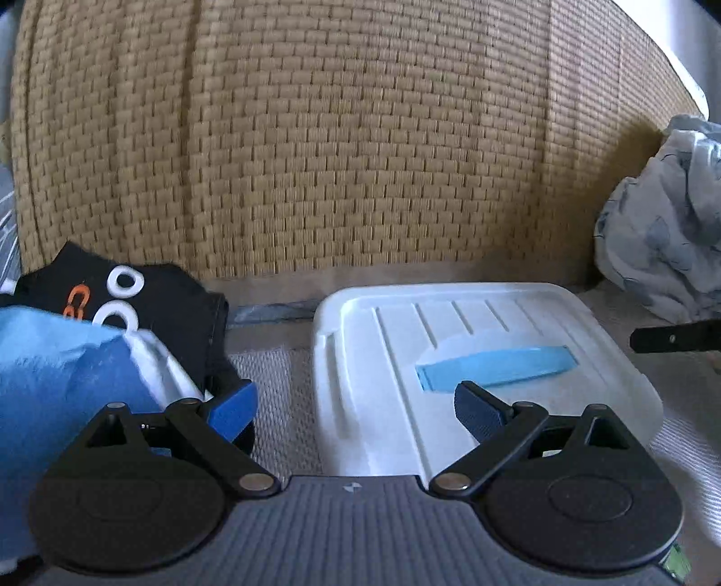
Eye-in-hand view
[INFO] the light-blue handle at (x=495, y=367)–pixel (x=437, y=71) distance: 24.8 cm
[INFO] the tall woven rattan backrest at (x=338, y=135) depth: 24.8 cm
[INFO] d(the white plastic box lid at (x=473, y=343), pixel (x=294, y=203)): 17.8 cm
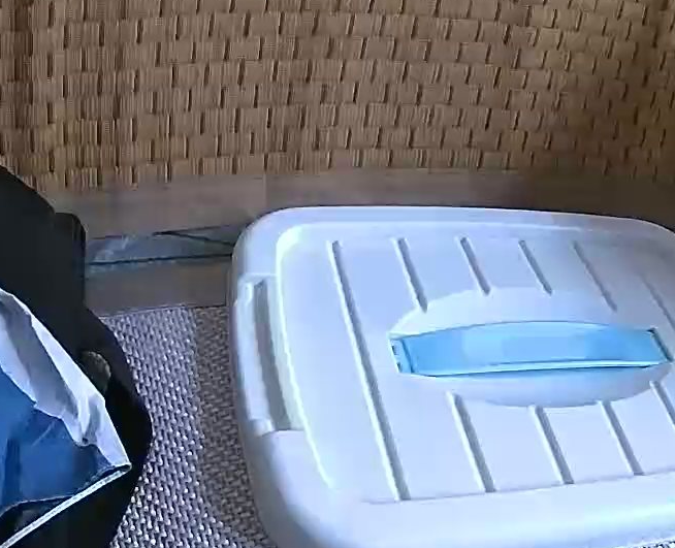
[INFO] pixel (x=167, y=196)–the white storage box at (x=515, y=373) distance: 19.4 cm
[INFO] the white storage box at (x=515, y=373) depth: 32.5 cm
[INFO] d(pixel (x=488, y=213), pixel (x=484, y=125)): 5.3 cm
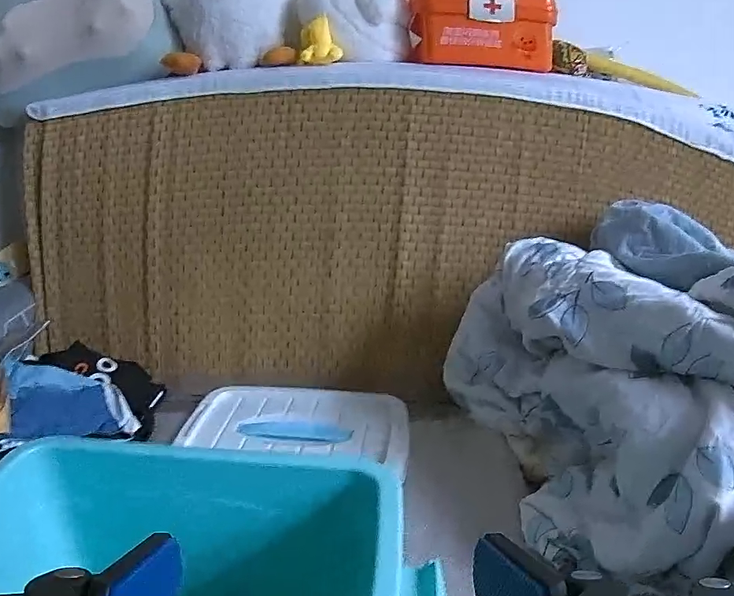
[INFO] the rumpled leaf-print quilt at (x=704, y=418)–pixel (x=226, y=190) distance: 61.7 cm
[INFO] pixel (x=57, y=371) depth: 65.7 cm
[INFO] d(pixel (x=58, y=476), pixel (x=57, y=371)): 35.5 cm
